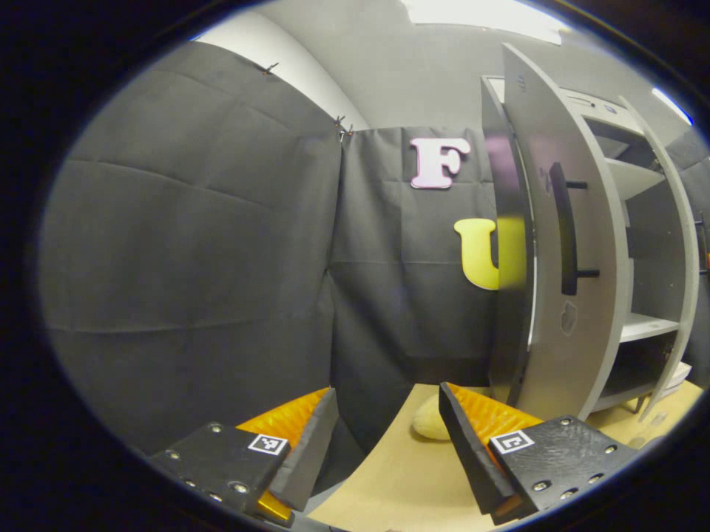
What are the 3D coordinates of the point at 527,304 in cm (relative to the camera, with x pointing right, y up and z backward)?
(30.3, -7.8, -33.3)

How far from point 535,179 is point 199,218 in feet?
2.505

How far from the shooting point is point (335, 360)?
0.981 m

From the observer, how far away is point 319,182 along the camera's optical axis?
99.3 cm

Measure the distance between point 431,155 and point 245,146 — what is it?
33.29 inches

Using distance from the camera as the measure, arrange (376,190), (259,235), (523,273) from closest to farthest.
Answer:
(523,273) < (259,235) < (376,190)

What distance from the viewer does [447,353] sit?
2.788ft

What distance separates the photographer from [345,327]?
981 millimetres

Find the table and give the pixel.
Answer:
(403, 480)

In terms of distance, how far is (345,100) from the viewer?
2.240 meters

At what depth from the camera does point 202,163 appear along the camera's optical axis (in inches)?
19.54

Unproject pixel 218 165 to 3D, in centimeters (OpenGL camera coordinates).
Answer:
(-40.9, 32.5, -54.8)

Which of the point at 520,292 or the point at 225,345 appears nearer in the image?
the point at 520,292

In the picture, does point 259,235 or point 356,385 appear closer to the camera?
point 259,235

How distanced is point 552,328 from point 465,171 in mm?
950

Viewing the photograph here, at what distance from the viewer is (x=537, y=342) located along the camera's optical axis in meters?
0.297

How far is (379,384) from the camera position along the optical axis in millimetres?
930

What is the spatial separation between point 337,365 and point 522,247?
3.002 ft
